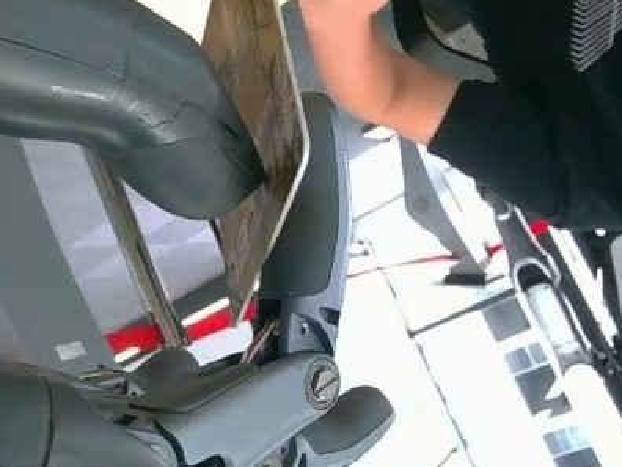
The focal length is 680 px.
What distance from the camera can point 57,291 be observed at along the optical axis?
4.101 feet

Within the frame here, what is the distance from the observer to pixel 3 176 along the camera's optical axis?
50.35 inches

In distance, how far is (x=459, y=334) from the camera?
6.16 m

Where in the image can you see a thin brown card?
(258, 96)

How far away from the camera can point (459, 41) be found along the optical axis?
118.4cm

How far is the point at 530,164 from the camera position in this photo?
0.80m

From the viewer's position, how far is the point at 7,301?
3.776 feet

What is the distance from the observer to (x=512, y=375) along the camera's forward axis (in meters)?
5.93

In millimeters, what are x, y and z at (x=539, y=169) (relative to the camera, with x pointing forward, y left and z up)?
(800, -258, 73)

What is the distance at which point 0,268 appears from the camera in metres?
1.17

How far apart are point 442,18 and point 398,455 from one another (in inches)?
195.51

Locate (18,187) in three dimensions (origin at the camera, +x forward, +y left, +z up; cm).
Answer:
(129.8, 58.3, 9.1)
